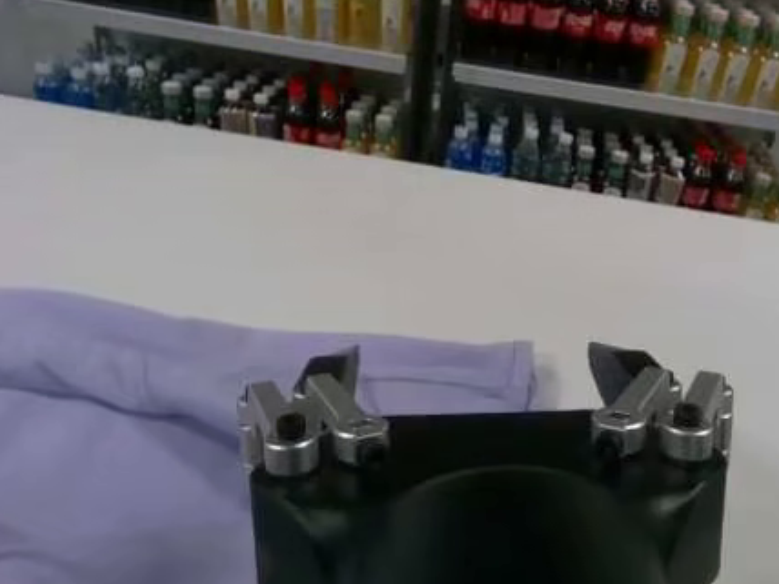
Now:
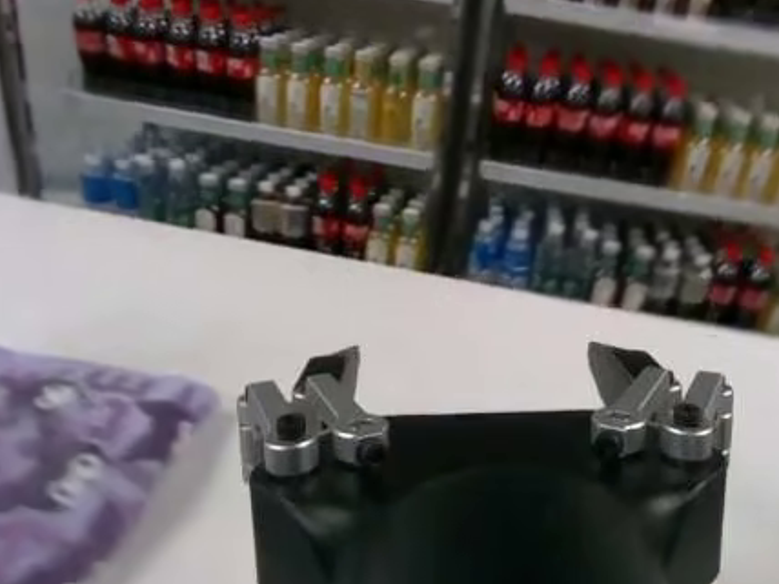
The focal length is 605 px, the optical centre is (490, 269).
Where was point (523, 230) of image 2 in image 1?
[498, 135]
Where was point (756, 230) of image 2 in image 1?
[730, 131]
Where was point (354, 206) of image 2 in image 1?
[324, 113]
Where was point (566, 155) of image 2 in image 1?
[541, 56]
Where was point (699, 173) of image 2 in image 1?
[676, 74]
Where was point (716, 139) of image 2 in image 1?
[693, 37]
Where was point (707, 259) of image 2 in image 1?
[681, 162]
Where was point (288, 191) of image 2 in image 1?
[255, 99]
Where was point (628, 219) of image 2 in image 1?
[603, 122]
